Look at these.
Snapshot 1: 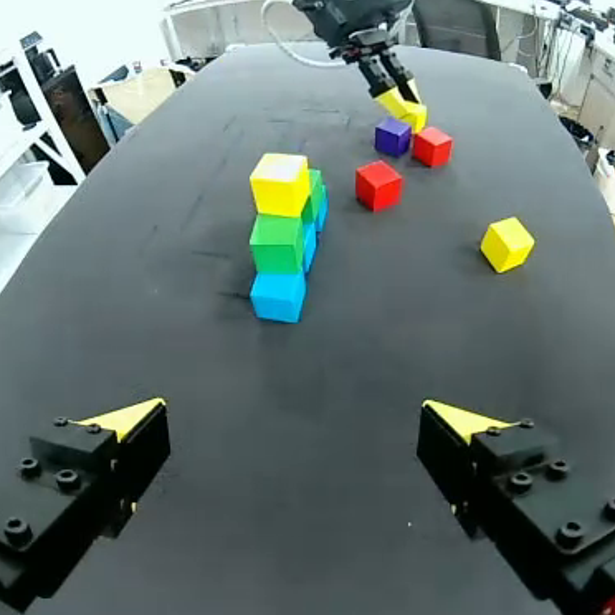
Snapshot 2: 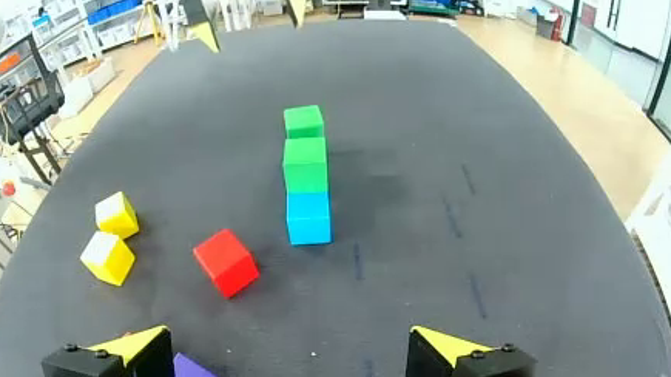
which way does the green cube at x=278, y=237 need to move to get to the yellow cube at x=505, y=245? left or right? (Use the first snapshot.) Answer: Right
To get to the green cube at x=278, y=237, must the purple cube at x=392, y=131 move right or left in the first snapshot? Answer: Left
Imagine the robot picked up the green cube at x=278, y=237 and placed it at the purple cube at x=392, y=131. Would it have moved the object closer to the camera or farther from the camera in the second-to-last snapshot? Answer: Farther
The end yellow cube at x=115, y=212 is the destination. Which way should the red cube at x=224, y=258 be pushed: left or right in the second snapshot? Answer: Left
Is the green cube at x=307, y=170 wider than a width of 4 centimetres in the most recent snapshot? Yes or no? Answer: No
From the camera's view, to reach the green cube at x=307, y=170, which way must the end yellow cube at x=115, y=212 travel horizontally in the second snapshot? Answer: Right
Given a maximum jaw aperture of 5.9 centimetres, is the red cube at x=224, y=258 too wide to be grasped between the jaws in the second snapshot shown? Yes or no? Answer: No
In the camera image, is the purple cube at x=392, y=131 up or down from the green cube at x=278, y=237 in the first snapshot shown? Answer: Up
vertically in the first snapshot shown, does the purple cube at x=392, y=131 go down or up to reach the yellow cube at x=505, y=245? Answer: Down
